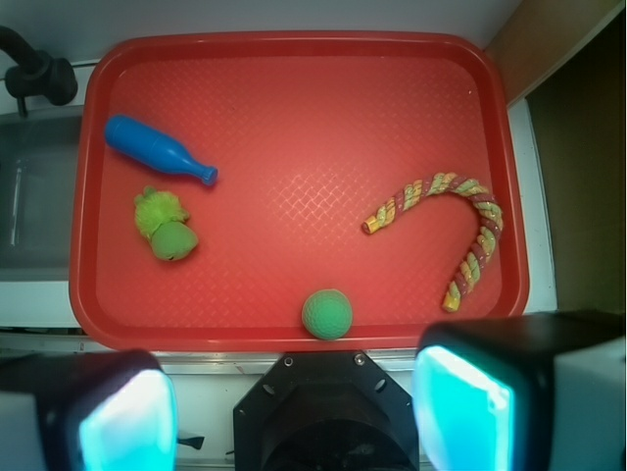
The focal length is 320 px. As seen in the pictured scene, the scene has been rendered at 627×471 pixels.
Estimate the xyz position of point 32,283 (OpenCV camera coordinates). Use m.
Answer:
(-0.277, 0.045, 0.318)

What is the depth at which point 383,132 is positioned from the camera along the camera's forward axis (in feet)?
1.077

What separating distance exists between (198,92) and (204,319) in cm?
23.1

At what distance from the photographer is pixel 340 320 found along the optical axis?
0.271 meters

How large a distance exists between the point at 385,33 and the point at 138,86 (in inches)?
10.53

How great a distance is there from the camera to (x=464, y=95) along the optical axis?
1.097ft

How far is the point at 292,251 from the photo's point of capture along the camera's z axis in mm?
314

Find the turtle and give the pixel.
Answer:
(164, 227)

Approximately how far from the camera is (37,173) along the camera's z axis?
335 millimetres

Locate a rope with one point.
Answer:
[487,222]

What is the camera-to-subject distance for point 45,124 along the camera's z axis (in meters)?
0.342

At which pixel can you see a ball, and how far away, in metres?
(325, 314), 0.270 metres

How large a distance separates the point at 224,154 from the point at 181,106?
7.1cm

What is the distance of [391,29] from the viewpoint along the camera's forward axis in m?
0.328

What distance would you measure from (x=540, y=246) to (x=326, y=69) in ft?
0.958

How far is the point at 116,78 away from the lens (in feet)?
1.094

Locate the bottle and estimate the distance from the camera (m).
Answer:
[156, 150], 0.300 m

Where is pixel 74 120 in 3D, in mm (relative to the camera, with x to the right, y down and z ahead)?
(-248, -133, 342)
